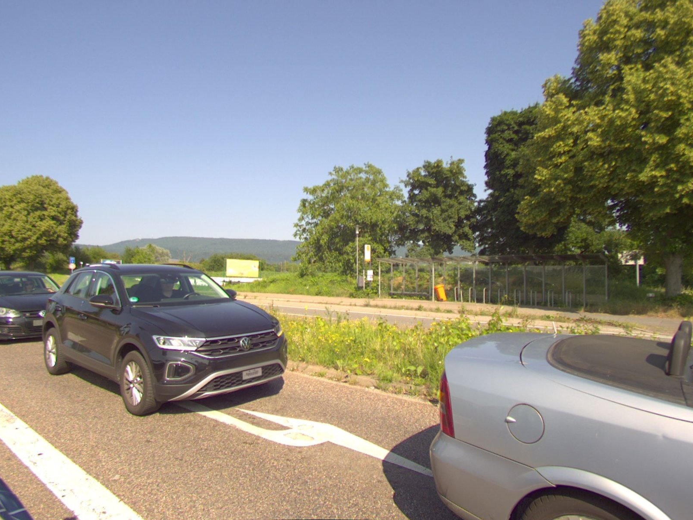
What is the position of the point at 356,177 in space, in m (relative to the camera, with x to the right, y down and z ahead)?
(0.78, -6.43, 34.76)

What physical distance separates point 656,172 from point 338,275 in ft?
73.7

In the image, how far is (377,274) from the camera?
33942 millimetres

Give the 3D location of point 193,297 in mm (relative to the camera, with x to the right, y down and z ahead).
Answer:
(-2267, 549, 6306)

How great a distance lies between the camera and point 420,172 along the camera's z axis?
33225 millimetres

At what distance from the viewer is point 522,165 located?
2826 cm

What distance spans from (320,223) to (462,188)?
11.6 metres

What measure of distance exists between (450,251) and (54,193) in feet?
218

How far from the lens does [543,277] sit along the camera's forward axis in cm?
2813

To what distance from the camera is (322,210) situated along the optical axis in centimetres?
3672

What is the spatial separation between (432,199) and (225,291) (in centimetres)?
2896

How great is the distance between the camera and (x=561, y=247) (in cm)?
3114

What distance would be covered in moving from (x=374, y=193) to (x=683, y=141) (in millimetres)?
21163

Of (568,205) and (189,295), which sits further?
(568,205)

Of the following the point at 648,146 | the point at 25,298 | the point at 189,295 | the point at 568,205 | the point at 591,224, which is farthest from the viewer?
the point at 591,224

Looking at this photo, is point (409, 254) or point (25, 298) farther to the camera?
point (409, 254)

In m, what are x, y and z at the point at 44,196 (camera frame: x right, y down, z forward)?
(-47.81, -9.88, 66.24)

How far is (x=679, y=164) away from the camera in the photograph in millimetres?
15133

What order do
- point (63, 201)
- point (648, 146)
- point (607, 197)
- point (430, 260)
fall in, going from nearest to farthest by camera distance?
point (648, 146)
point (607, 197)
point (430, 260)
point (63, 201)

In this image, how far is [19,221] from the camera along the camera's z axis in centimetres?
6284

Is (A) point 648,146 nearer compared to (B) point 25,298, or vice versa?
(B) point 25,298

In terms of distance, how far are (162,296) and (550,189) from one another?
18153 mm

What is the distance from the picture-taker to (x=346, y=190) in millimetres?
35749
